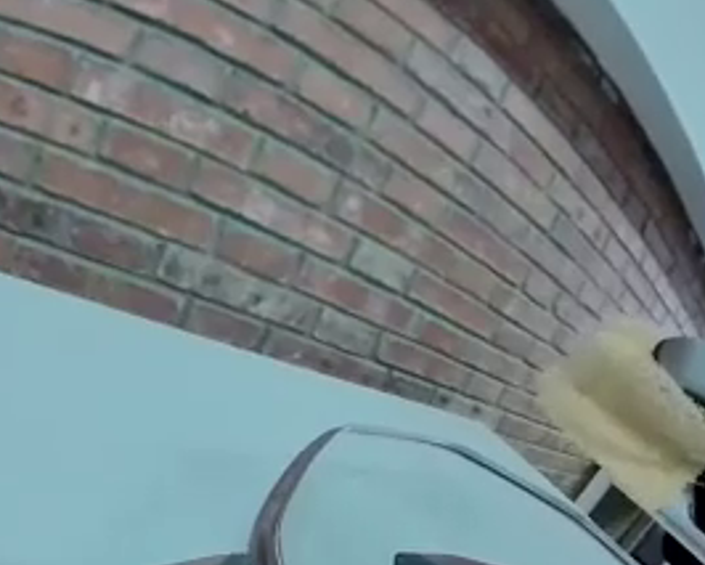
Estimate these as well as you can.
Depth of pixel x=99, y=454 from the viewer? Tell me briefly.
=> Close to 191 mm.
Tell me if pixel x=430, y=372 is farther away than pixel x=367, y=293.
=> Yes.
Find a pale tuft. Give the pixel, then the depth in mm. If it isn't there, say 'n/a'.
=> x=632, y=399, 166 mm
